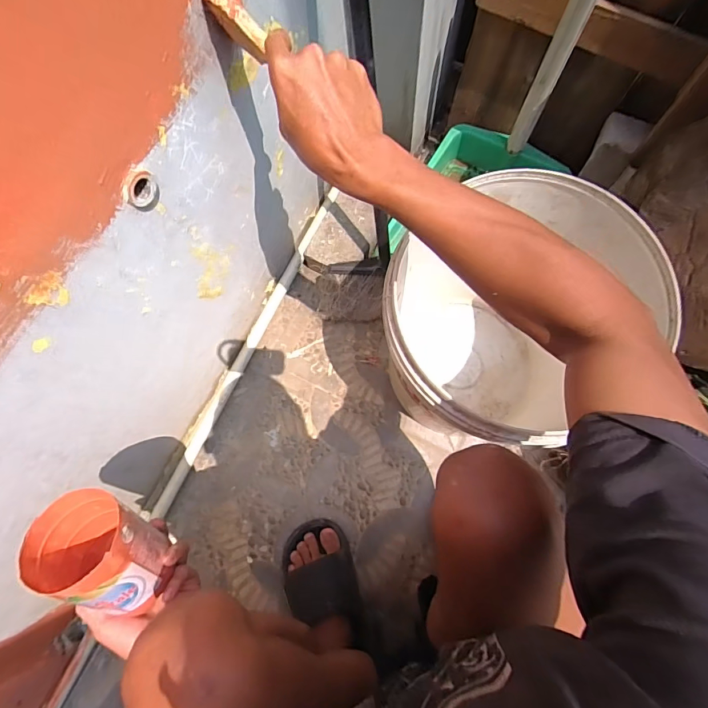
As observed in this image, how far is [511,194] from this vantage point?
51.7 centimetres

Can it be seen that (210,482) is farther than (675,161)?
Yes

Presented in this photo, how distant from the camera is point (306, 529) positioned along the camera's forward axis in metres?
0.708

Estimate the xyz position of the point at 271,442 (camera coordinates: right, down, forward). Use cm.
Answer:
(-15.3, 16.5, 77.1)

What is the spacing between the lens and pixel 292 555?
2.262ft

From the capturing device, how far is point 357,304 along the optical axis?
78.6 centimetres

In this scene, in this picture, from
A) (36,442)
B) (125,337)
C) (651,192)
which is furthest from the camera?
(651,192)

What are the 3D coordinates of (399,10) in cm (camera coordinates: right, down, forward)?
(7.4, -56.2, 68.1)

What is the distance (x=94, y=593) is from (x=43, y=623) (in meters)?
0.372

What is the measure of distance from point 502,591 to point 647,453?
20.1cm

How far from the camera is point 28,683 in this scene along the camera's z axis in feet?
1.948

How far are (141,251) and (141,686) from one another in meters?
0.382

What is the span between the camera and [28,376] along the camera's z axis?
1.265 feet

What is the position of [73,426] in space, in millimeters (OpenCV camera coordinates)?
(-316, 81, 469)

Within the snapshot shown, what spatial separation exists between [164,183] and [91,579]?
376 millimetres

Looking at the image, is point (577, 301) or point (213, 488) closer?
point (577, 301)

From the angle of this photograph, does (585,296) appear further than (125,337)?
No

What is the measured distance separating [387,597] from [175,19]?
0.812m

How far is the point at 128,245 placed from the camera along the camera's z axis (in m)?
0.422

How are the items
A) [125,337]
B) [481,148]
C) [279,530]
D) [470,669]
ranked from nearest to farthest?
[470,669] → [125,337] → [279,530] → [481,148]

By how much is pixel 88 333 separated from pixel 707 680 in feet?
1.665

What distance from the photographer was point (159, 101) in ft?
1.256

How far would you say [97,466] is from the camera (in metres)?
0.544
